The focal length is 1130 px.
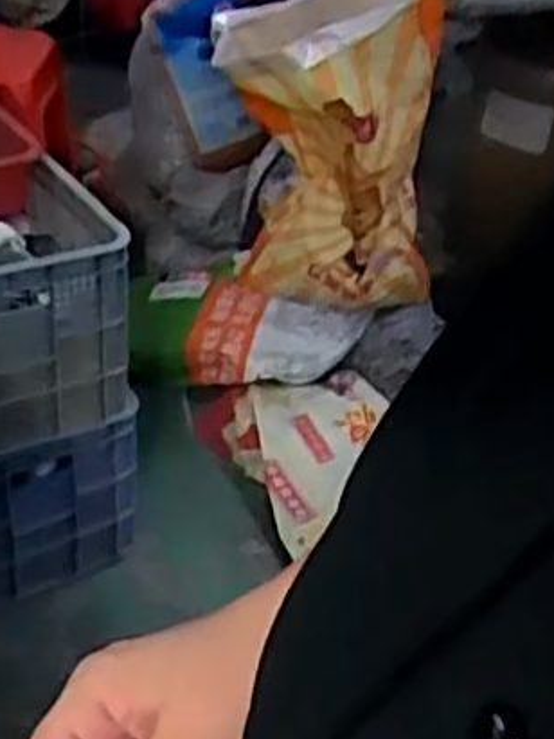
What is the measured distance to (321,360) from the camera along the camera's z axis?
6.670ft

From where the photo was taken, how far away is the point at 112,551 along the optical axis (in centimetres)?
168.3

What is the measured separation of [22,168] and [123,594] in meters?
0.60

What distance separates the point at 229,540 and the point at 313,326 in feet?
1.47

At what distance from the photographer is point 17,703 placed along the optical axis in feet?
4.73

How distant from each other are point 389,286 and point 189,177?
1.580ft

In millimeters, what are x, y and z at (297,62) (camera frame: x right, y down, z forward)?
(30, -453, 1746)

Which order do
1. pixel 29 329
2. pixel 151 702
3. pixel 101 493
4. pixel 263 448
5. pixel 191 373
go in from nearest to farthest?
pixel 151 702 < pixel 29 329 < pixel 101 493 < pixel 263 448 < pixel 191 373

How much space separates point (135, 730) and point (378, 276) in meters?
1.65

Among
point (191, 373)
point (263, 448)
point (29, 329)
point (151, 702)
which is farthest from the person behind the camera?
point (191, 373)

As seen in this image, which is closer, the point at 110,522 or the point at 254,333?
the point at 110,522

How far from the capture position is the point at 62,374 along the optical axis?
1.45 metres

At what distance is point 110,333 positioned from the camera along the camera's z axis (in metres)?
1.48

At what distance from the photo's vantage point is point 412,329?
6.874 ft

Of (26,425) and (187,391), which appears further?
(187,391)

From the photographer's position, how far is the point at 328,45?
1731mm

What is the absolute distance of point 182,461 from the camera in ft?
6.39

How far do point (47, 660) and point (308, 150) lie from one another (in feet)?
3.07

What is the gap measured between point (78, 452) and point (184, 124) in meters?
0.95

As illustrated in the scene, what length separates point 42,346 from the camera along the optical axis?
1.43m

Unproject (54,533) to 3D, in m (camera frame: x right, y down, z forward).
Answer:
(-0.316, 0.233, 1.587)

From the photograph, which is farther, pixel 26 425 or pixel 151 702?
pixel 26 425

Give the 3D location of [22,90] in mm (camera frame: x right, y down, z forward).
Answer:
(-466, -504, 2131)
